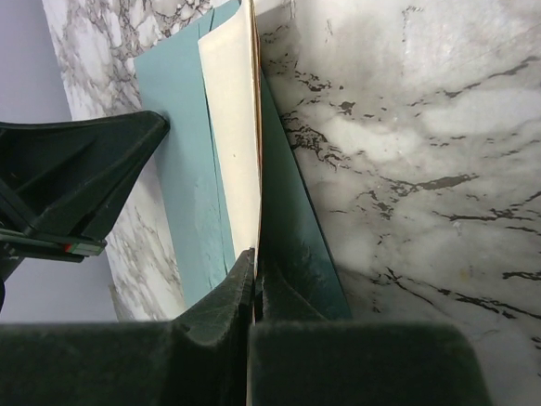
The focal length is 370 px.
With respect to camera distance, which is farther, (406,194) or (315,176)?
(315,176)

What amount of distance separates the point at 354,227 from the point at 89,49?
312mm

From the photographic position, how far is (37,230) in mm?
177

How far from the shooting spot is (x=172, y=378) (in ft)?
0.123

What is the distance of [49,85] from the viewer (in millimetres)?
510

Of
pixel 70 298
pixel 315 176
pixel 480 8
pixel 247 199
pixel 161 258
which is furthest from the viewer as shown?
pixel 70 298

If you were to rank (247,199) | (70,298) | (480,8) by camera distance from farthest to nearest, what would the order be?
1. (70,298)
2. (247,199)
3. (480,8)

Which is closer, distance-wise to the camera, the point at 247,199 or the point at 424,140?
the point at 424,140

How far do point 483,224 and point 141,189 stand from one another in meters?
0.267

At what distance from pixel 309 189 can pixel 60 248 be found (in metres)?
0.159

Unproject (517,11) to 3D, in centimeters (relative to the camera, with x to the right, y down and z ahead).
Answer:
(4.2, -3.3, 6.2)

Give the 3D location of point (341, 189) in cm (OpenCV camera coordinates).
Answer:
(2.1, -0.4, 10.7)

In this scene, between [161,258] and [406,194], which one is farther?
[161,258]

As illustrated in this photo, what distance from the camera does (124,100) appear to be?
0.270 metres

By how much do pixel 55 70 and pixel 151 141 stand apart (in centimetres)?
41.5

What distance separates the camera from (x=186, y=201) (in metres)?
0.212

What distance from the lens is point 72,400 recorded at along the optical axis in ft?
0.097

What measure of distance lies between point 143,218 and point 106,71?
0.401 ft

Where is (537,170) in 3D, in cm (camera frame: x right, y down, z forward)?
(4.9, -0.6, 6.5)

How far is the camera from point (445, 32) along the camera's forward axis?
0.237 ft

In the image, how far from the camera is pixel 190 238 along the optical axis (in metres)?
0.220

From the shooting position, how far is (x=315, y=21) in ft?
0.327

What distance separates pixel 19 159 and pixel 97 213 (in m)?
0.049
